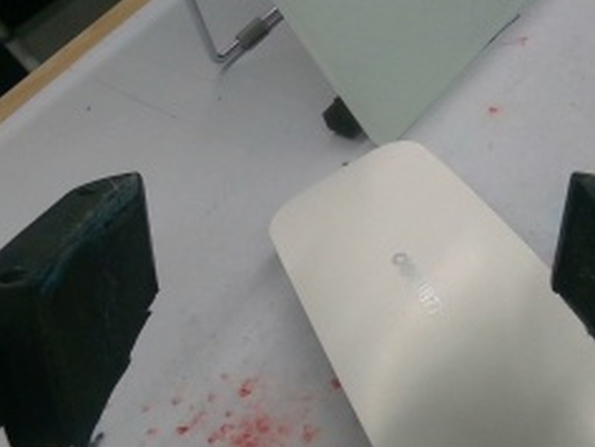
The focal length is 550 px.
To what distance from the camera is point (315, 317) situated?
0.16m

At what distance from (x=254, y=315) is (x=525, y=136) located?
121 mm

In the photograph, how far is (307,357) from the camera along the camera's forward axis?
180mm

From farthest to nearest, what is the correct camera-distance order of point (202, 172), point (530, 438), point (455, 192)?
point (202, 172) → point (455, 192) → point (530, 438)

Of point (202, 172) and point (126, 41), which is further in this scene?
point (126, 41)

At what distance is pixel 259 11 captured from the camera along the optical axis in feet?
1.15

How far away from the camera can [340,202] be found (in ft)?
0.61

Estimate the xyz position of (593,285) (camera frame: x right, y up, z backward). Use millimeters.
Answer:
(51, -10, -90)

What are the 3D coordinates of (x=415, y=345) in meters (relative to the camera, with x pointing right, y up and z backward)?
(0.032, -0.033, -0.143)

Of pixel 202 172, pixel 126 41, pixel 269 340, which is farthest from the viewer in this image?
pixel 126 41

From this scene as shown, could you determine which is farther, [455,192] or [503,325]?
[455,192]

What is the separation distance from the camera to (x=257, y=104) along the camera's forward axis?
286mm

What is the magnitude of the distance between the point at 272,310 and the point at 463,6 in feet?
0.50

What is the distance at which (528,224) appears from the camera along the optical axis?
0.585ft

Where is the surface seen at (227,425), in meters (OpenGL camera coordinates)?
(-0.023, -0.066, -0.176)

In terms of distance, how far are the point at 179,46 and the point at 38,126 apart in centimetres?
10.6

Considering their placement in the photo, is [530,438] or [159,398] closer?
[530,438]

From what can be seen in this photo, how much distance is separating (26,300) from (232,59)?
0.28 meters

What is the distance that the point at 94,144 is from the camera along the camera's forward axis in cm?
32.6

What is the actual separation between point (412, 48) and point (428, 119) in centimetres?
2.9

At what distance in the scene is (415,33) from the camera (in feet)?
0.74

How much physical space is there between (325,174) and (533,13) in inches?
4.80

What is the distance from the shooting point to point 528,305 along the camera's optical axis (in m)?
0.14
